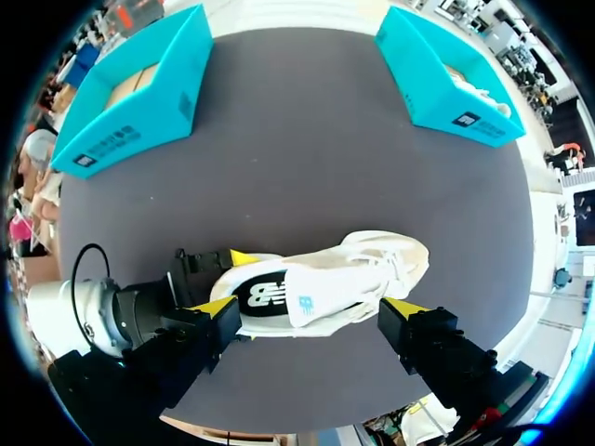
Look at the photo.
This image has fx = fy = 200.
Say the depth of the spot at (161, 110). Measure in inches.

Around 6.8 inches

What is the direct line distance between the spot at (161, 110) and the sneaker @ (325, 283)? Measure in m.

Around 0.308 meters

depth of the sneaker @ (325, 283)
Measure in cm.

Around 18.4 centimeters

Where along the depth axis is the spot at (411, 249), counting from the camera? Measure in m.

Around 0.230 meters

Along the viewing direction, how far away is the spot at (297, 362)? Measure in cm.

Around 26.8 centimeters

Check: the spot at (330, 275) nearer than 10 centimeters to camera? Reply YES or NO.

NO

